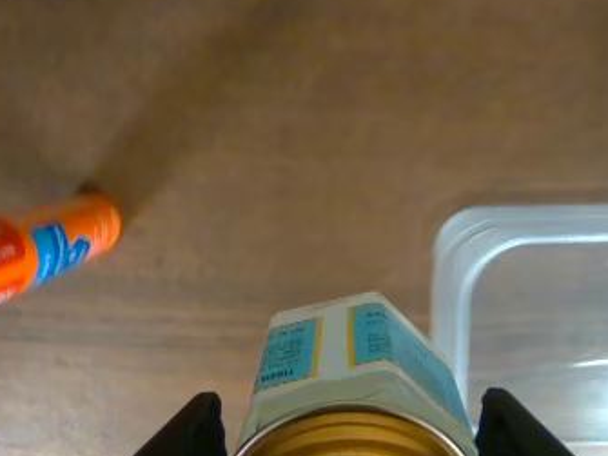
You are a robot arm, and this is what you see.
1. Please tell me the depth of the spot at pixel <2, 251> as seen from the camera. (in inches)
7.2 inches.
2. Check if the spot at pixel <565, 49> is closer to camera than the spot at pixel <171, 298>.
Yes.
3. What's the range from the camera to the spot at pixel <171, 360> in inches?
11.0 inches.
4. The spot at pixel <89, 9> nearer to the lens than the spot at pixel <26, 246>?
No.
